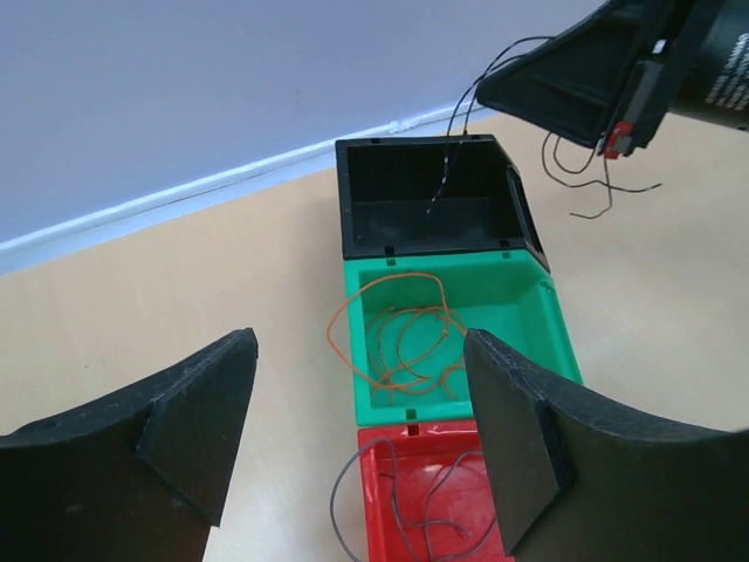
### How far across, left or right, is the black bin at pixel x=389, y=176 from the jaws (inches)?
0.7 inches to the right

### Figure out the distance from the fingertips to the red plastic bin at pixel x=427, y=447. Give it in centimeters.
19.0 centimeters

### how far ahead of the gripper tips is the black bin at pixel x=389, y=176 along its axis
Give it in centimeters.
26.3 centimeters

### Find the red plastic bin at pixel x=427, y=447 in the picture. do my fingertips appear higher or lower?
higher

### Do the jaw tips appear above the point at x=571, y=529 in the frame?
yes

